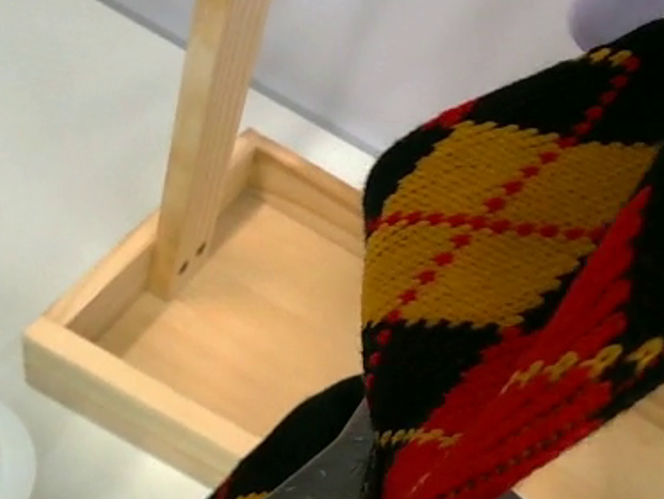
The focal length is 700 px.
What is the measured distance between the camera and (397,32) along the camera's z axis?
1.992 feet

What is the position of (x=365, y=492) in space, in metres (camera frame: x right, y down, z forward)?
(0.004, 0.031, 0.087)

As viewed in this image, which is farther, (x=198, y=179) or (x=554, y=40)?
(x=554, y=40)

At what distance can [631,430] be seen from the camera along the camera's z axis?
512 millimetres

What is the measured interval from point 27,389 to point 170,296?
102mm

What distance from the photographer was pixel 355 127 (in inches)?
26.83

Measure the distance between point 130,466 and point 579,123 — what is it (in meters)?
0.364

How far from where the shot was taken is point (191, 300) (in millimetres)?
482

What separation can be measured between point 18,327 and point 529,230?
41.0 cm

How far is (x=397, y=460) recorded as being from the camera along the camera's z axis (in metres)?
0.097

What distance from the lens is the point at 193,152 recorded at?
38.3 centimetres

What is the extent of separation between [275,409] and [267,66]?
0.366m

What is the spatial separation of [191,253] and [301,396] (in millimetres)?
117

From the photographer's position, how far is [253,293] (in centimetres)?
50.2

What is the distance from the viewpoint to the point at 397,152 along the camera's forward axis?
0.361 ft

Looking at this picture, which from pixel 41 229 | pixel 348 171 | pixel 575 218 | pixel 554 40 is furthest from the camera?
pixel 348 171

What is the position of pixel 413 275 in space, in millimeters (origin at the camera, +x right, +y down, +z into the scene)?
(12, 4, 101)

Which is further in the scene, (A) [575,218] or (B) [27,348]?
(B) [27,348]

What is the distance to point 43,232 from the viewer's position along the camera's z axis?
49.4 cm

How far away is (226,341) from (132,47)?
324 millimetres

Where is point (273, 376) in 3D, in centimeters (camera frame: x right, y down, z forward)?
(-3.8, 8.3, 45.9)

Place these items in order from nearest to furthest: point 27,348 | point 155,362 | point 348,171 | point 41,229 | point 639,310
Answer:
point 639,310, point 27,348, point 155,362, point 41,229, point 348,171
